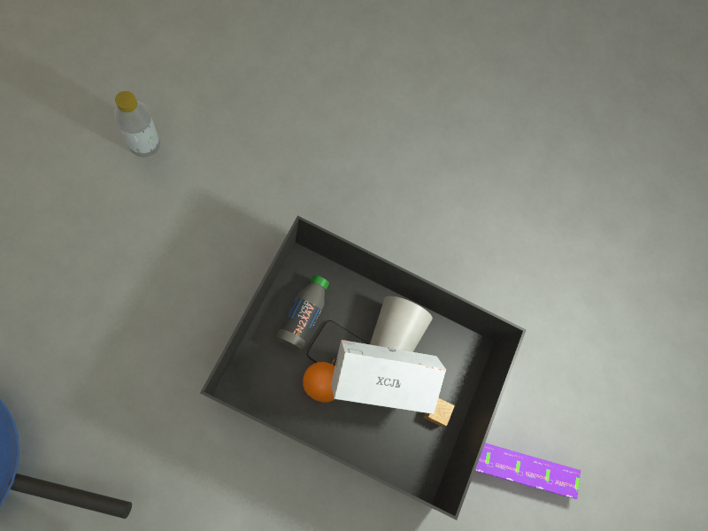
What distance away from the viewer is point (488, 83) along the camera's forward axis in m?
1.131

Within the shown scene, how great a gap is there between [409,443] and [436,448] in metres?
0.047

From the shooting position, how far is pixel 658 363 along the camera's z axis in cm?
101.6

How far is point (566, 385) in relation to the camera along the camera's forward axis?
978mm

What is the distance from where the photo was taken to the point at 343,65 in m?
1.092

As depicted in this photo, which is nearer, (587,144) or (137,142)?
(137,142)

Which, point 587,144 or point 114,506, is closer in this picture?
point 114,506

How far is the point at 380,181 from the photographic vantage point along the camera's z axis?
103.4 centimetres

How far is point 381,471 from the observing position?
88.9 cm

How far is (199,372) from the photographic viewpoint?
0.892m

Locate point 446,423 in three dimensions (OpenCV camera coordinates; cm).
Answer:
(14.9, 25.4, 89.1)

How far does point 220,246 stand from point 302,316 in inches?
7.72

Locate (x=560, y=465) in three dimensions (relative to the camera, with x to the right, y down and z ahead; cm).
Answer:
(33.5, 32.5, 89.9)

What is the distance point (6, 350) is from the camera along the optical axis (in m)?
0.859

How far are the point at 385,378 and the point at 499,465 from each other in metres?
0.256

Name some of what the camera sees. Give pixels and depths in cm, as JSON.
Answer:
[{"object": "bottle", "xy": [135, 125], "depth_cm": 88.3}, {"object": "block", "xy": [441, 413], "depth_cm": 89.4}, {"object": "box", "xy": [529, 471], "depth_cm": 88.9}]

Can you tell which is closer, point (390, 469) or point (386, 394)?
point (386, 394)

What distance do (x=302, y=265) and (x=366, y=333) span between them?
16.1 centimetres
